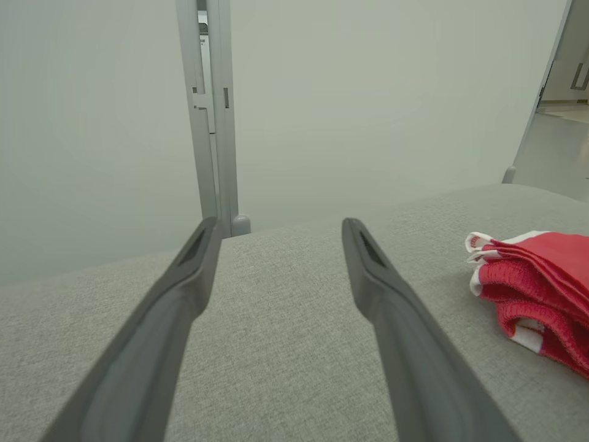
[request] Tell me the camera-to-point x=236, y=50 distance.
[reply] Approximately 0.492 m.
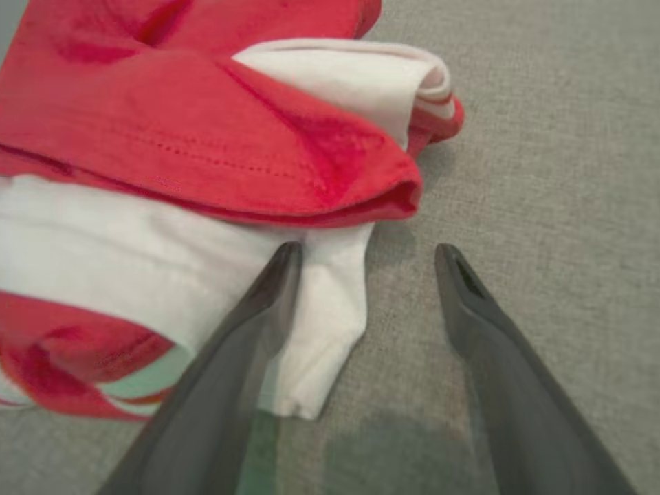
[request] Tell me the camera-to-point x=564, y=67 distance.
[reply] Approximately 0.128 m.
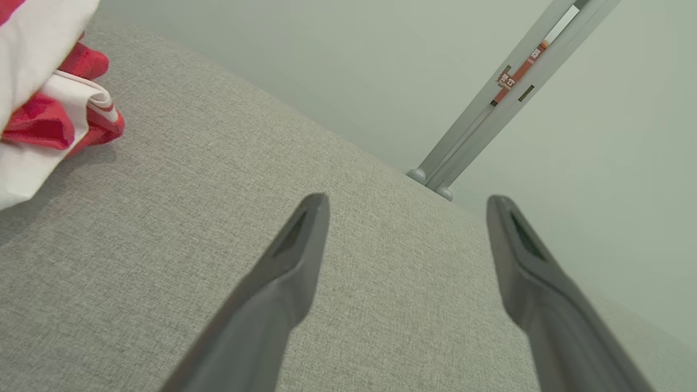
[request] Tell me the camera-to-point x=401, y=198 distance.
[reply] Approximately 0.413 m.
